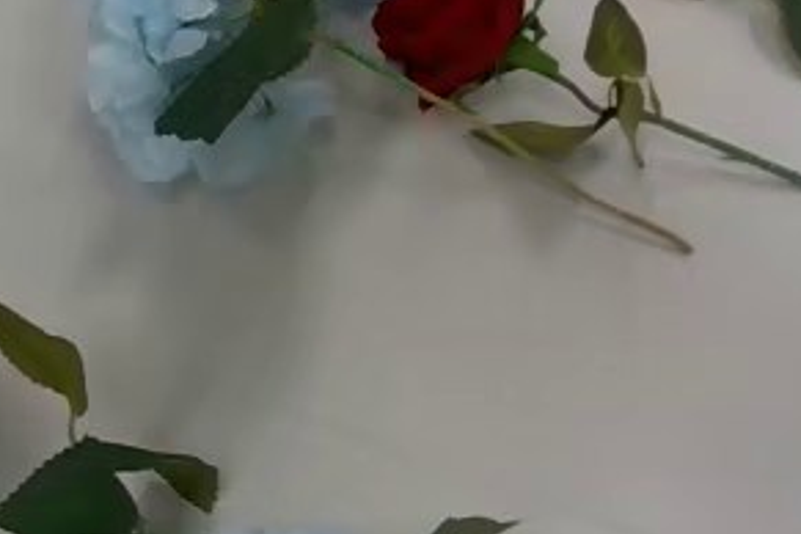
the dark green leaf @ (282,34) width (real): 20 mm
the dark green leaf @ (282,34) observed depth: 442 mm
distance camera to the red flower @ (455,15): 504 mm
